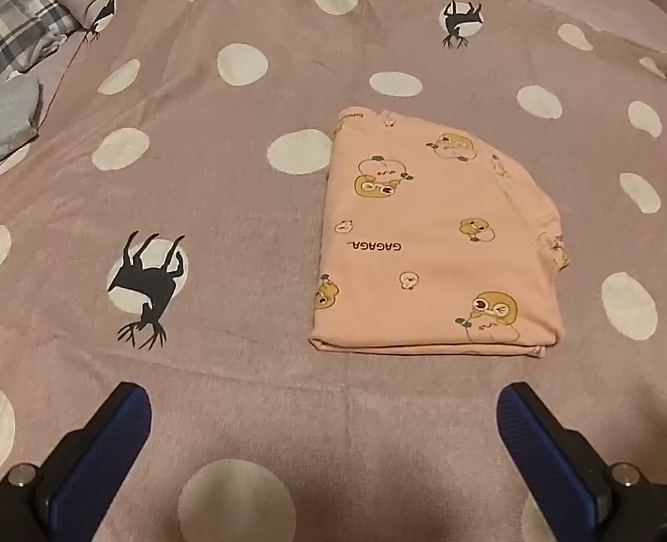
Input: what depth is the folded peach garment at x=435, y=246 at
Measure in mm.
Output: 289 mm.
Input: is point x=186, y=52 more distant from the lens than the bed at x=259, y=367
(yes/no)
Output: Yes.
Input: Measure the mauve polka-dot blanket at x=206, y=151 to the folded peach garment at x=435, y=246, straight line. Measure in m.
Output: 0.245 m.
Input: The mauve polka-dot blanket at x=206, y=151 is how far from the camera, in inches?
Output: 15.3 in.
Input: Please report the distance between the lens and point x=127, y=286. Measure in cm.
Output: 28.7 cm.
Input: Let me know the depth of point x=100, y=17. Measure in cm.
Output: 50.3 cm.
